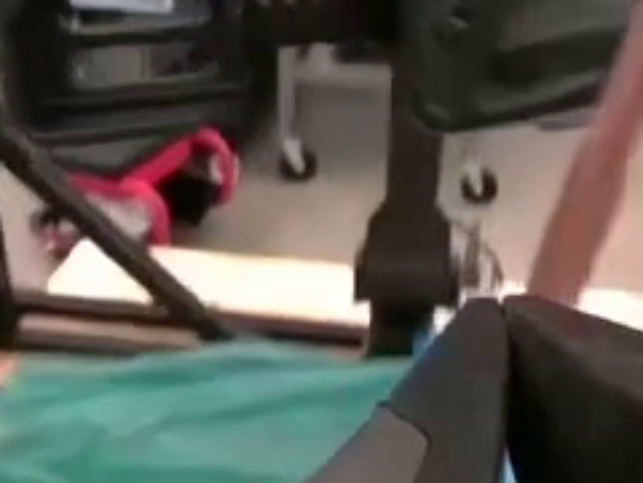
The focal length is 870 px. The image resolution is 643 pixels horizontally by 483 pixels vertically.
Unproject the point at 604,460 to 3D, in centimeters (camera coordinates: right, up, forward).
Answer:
(2.2, -1.7, 6.8)

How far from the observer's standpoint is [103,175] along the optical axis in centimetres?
219.5

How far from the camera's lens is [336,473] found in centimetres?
6.6

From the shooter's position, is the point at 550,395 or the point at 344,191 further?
the point at 344,191

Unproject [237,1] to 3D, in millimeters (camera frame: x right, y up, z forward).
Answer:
(-12, 36, 129)

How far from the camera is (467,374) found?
0.082m

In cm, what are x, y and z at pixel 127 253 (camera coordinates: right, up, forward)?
(-15.9, -0.9, 74.4)

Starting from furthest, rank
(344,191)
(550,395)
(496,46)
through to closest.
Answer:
(344,191) > (496,46) > (550,395)

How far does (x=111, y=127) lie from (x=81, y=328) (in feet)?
2.367

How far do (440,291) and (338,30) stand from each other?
1.986 feet

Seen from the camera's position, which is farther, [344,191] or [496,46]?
[344,191]

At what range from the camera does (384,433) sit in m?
0.072

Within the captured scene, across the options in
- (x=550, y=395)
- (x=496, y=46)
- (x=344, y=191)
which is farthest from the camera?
(x=344, y=191)

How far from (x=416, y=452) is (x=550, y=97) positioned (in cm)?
6.5

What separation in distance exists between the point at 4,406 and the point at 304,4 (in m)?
0.648

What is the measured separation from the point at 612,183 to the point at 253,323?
721mm

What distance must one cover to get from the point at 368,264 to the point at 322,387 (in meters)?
0.108

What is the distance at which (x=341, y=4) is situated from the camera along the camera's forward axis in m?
0.130

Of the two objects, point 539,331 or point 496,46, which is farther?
point 496,46

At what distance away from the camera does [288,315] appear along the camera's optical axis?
0.825m

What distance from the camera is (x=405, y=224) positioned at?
70.8 cm

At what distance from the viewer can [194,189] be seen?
2.516 m

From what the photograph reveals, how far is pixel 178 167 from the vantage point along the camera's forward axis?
2408 mm
